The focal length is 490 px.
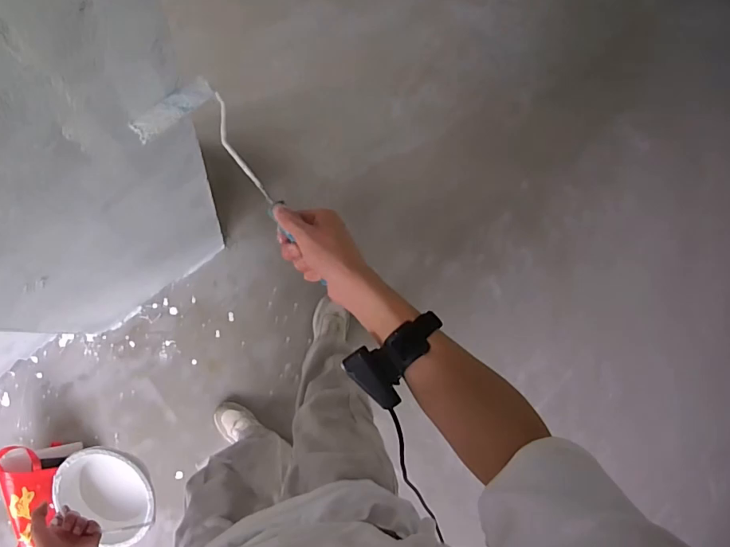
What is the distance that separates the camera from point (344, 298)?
50.6cm

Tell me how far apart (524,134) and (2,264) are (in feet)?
6.586

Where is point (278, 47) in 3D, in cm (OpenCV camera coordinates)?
(-30.0, -91.3, 180.6)

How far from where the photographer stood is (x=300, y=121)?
172.5cm

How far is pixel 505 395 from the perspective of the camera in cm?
45.7

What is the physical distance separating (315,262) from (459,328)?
49.01 inches

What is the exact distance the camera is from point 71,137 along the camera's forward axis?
0.447m

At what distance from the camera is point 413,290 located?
166.7 centimetres

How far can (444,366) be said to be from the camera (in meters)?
0.463

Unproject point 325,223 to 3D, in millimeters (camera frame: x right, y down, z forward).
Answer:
(-43, -55, 536)

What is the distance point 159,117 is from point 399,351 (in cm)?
38.0

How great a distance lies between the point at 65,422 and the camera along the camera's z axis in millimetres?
1340

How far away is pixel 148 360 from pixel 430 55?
159.8 cm

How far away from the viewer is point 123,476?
66.7 centimetres

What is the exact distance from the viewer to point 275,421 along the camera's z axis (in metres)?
1.478

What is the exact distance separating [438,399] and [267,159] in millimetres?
1374

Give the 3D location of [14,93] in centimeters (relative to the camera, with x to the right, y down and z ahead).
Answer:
(-28.8, -16.4, 32.0)
